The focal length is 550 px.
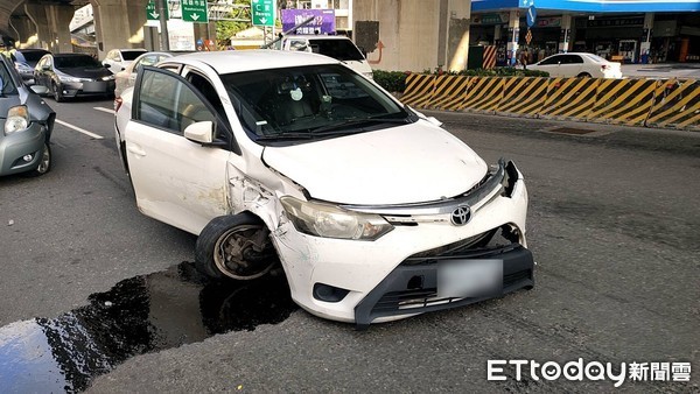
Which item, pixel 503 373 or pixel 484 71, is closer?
pixel 503 373

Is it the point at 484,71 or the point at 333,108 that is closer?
the point at 333,108

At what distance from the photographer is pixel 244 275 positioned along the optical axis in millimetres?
4074

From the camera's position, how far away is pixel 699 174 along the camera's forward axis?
7234mm

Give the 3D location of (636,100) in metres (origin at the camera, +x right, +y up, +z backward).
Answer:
(5.93, 1.99, -11.47)

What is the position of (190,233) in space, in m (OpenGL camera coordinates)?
(-1.44, -0.33, -5.01)

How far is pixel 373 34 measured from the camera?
20.7m

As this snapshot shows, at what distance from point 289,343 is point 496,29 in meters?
47.5

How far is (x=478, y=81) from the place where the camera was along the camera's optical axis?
48.0 feet

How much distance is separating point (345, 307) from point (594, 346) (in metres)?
1.45

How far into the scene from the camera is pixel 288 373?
9.99 ft

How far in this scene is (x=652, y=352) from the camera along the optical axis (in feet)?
10.2

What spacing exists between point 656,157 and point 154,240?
7188 mm

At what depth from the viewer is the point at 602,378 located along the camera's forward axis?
292 cm

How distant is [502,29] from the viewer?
4691 centimetres

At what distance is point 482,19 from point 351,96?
44390 millimetres

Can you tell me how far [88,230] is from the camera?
559 cm

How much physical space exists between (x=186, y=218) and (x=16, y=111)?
161 inches

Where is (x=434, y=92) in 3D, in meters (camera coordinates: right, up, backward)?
(2.41, 2.97, -15.78)

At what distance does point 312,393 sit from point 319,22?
46.7 metres

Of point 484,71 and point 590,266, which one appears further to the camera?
point 484,71

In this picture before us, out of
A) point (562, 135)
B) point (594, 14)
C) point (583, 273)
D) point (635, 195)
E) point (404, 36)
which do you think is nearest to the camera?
point (583, 273)

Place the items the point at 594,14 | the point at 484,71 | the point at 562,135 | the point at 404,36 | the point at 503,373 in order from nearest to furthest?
the point at 503,373 < the point at 562,135 < the point at 484,71 < the point at 404,36 < the point at 594,14
